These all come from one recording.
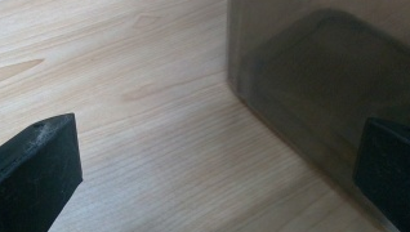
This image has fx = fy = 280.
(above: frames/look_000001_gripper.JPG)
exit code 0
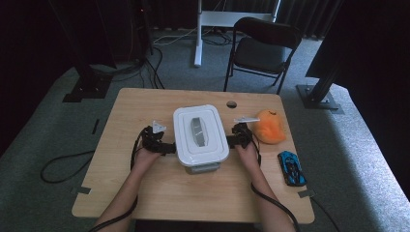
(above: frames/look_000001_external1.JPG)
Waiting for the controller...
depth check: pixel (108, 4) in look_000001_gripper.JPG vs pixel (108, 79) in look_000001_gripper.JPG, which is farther pixel (108, 4) in look_000001_gripper.JPG
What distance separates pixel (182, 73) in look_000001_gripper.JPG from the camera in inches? 7.0
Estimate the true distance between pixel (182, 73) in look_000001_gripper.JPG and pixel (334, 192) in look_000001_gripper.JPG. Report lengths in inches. 4.3
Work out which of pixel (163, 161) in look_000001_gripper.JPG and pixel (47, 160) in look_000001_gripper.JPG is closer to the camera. pixel (47, 160) in look_000001_gripper.JPG
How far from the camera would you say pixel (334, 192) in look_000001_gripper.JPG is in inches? 5.6
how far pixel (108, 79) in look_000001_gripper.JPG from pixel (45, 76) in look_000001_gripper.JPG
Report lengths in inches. 1.6
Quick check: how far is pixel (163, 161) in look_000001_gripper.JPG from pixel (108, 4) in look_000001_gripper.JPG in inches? 5.4
